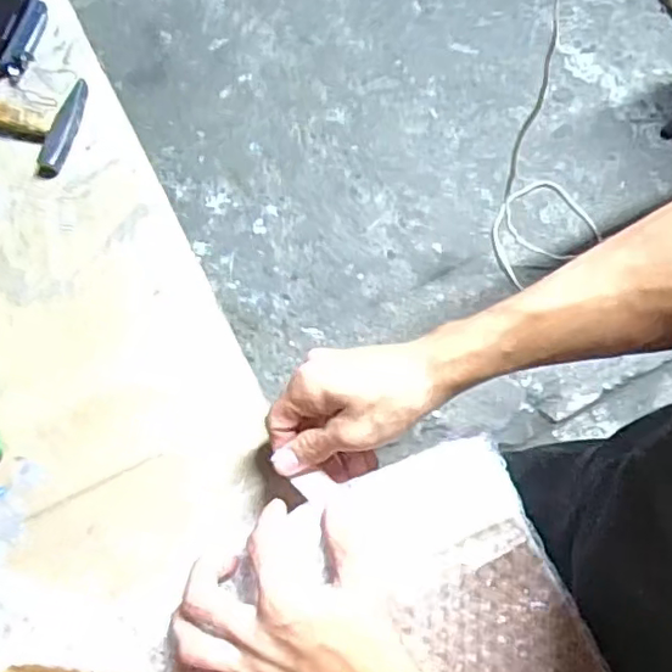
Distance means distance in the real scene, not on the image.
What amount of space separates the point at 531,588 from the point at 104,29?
1486 mm

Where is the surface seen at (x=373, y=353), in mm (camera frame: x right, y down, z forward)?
(23, 11, 424)

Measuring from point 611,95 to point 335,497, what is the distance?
56.36 inches

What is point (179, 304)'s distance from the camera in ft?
1.701

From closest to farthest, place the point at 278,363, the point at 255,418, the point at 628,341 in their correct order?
the point at 628,341 → the point at 255,418 → the point at 278,363

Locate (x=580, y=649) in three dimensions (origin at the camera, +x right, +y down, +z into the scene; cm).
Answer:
(14.9, 19.1, 42.5)

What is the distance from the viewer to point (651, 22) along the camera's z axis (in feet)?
5.384

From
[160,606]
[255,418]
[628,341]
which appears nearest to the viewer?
[628,341]

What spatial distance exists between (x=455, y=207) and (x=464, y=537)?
1.088m

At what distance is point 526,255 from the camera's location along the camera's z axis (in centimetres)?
139.0

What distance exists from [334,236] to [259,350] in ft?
0.944

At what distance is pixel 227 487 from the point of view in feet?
1.543

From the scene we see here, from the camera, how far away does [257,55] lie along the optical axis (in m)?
1.519

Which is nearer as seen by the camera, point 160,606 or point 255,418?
point 160,606

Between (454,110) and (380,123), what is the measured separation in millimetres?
166

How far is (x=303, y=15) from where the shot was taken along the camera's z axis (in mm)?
1578

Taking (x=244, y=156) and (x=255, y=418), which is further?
(x=244, y=156)

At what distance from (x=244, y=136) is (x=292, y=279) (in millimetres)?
332

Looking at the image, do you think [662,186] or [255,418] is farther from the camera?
[662,186]

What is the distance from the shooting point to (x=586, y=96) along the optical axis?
5.037 feet

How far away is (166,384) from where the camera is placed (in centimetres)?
50.6

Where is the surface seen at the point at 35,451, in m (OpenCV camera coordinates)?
(-0.207, 0.079, 0.480)

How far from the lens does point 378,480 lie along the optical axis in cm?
44.3
